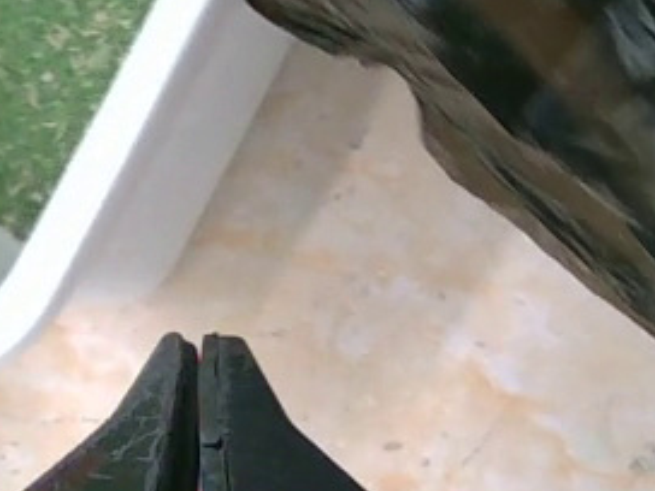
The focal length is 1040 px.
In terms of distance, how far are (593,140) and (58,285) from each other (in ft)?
0.60

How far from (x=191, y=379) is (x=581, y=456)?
28.3cm

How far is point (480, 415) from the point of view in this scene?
1.273ft

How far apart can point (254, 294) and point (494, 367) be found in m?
0.10

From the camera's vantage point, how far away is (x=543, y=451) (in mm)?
382

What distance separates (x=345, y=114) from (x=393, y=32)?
26.9 centimetres

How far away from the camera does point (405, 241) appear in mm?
401

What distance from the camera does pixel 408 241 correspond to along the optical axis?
0.40 meters

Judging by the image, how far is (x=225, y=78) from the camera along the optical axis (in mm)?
345

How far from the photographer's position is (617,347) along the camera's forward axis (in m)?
0.38

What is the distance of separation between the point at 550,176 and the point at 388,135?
27.5cm

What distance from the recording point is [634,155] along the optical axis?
11.9 cm

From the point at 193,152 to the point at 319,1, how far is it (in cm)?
18.8

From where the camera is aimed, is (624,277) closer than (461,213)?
Yes

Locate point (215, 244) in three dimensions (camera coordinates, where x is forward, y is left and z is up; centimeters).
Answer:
(41.8, 4.6, 0.1)

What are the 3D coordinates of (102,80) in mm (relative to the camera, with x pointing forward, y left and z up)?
(422, 93, 68)

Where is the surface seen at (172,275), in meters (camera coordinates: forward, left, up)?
(0.420, 0.064, -0.012)

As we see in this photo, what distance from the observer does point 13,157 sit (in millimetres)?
434

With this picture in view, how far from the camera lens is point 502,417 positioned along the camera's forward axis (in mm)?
386
